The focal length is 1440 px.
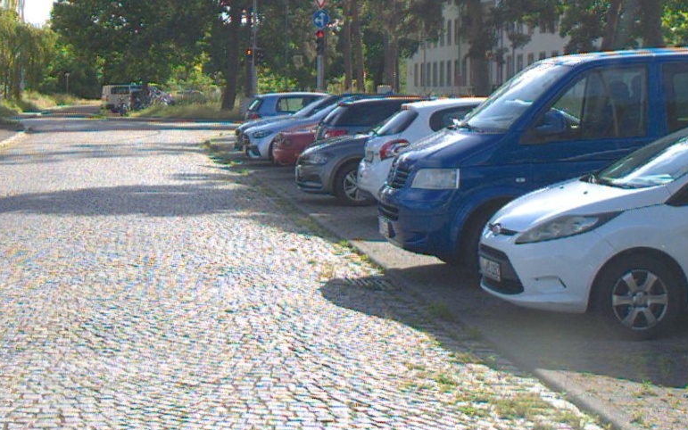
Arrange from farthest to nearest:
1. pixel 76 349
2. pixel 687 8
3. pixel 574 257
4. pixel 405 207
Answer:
pixel 687 8 → pixel 405 207 → pixel 574 257 → pixel 76 349

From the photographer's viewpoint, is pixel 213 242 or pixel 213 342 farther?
pixel 213 242

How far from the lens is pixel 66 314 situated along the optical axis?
31.9ft

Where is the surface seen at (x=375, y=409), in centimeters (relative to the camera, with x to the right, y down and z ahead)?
(15, 93, 742)

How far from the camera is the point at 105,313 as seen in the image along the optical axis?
9.79 meters

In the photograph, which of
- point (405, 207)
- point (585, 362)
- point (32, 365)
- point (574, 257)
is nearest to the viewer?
point (32, 365)

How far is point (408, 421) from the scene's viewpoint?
7032 mm

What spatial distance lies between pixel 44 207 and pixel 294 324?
29.7 feet

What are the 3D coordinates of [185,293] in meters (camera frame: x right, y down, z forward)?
(-1.22, 0.58, 11.11)

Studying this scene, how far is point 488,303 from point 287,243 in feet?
13.4

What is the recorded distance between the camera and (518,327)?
1031 cm

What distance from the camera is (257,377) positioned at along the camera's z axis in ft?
26.0

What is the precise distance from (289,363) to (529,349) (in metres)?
1.77

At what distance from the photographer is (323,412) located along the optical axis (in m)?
7.20

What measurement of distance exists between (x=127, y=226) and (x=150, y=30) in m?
61.2

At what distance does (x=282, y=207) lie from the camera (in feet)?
66.2

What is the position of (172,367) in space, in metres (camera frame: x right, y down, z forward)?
(-0.98, 0.83, 8.29)

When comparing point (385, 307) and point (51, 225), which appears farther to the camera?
point (51, 225)

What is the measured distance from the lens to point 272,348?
356 inches

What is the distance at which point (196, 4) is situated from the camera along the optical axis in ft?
247

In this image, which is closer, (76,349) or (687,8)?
(76,349)

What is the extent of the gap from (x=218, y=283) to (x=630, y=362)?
393cm

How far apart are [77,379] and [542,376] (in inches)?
111
